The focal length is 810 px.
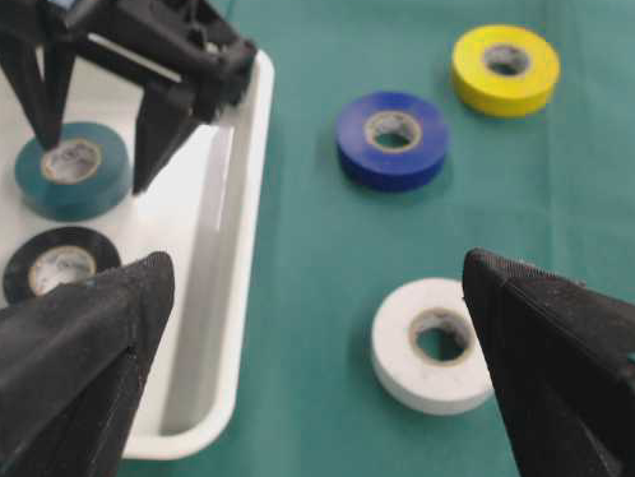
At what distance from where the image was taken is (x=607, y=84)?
23.48 inches

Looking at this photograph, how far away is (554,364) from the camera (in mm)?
115

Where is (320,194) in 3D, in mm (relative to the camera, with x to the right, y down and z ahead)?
(2, -29, 534)

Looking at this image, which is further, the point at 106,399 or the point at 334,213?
the point at 334,213

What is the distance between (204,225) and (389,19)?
0.239 metres

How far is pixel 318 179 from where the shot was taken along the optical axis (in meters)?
0.541

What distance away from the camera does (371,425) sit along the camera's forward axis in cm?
44.0

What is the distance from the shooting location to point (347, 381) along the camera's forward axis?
45.5 centimetres

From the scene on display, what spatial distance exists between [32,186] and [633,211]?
38.5cm

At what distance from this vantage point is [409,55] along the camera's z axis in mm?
612

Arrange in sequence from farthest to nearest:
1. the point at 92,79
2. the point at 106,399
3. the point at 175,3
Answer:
the point at 92,79 → the point at 175,3 → the point at 106,399

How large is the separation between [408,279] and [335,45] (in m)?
0.216

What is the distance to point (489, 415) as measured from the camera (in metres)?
0.444

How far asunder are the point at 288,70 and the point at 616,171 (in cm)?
24.2

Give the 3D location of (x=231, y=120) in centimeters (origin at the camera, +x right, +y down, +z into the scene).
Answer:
(-6.0, -8.3, 56.8)

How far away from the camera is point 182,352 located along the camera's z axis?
463 millimetres

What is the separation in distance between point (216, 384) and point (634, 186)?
312mm

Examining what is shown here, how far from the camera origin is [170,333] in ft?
1.543

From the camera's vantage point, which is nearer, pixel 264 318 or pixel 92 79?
pixel 264 318

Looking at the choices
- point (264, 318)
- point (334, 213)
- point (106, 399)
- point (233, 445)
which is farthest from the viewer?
point (334, 213)

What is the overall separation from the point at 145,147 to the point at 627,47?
1.300 feet

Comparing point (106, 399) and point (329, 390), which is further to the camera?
point (329, 390)

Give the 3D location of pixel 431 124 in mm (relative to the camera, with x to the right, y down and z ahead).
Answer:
(77, -77, 546)
